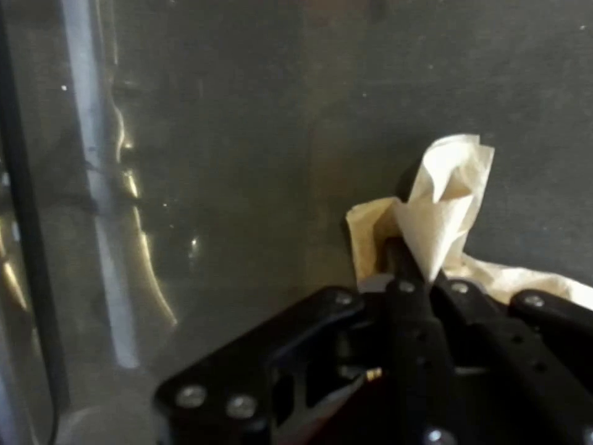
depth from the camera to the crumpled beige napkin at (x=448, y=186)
14.4 cm.
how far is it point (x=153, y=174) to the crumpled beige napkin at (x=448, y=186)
12.0 cm.
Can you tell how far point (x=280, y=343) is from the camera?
10.1 cm.
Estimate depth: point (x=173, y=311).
20.7 cm.
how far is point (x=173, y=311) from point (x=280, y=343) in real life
11.8 cm.
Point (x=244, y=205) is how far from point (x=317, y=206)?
3.0 cm.
